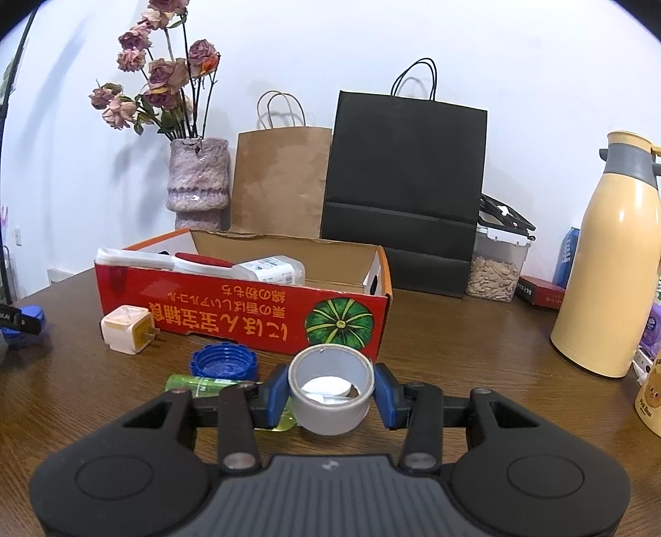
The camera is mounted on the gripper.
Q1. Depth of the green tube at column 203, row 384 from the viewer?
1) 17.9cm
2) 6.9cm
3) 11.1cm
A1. 1) 17.9cm

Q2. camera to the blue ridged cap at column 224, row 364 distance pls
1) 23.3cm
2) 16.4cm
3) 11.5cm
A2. 1) 23.3cm

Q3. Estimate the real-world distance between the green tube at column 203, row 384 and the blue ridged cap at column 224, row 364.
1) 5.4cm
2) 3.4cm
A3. 1) 5.4cm

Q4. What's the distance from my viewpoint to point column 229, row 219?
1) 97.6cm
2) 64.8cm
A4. 2) 64.8cm

